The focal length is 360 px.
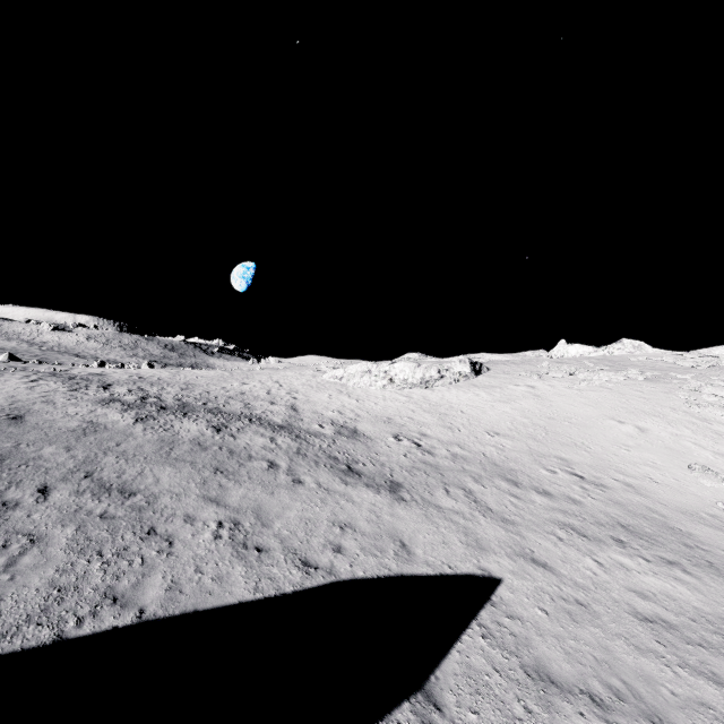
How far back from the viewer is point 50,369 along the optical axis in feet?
123

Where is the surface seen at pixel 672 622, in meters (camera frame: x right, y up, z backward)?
(7.59, -6.38, -8.85)

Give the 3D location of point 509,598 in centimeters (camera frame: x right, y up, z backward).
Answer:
(364, -584, -892)

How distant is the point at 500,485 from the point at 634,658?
8001 millimetres

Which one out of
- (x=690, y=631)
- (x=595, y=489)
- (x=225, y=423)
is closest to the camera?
(x=690, y=631)

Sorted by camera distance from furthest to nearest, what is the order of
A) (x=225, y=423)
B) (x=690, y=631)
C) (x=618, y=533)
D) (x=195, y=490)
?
(x=225, y=423)
(x=618, y=533)
(x=195, y=490)
(x=690, y=631)

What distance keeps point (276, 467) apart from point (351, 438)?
5826 millimetres

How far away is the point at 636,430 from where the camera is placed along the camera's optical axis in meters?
21.7

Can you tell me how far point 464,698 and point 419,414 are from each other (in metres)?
19.3

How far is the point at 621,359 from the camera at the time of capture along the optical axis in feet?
125

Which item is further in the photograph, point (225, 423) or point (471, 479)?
point (225, 423)

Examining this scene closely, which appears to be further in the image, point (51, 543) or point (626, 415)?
point (626, 415)

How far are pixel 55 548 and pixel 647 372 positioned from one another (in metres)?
38.9

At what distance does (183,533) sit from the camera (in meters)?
9.31

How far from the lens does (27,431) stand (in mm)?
13766

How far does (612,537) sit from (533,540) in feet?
10.2

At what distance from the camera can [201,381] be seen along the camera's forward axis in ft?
115

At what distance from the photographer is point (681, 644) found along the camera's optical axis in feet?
26.9

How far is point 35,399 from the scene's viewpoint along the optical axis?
1877 centimetres

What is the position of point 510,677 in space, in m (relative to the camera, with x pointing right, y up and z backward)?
(2.78, -5.89, -6.77)

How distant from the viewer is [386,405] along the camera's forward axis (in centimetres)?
2747

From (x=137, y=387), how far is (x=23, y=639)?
83.3ft

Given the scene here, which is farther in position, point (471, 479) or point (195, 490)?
point (471, 479)
